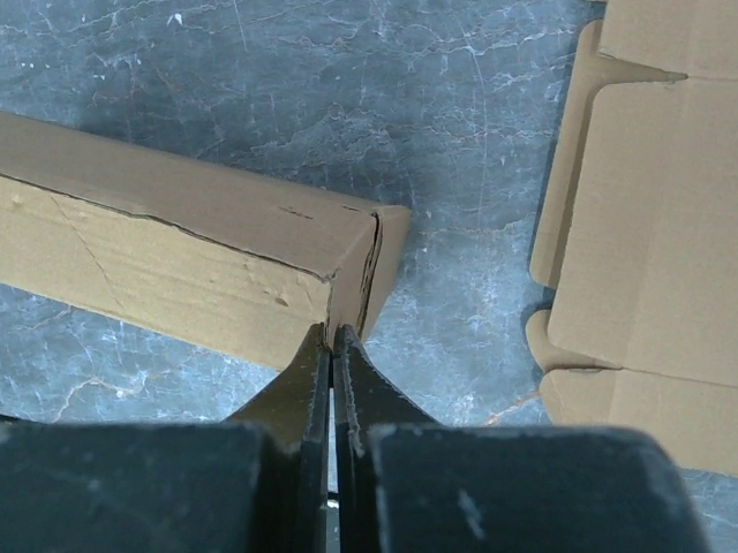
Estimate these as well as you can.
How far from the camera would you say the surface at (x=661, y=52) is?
294 mm.

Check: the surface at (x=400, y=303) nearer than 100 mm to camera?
No.

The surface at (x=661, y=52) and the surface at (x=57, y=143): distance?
319 mm.

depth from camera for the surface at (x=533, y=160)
324 mm.

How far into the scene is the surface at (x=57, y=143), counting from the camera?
192 mm.

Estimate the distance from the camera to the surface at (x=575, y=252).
309 mm.

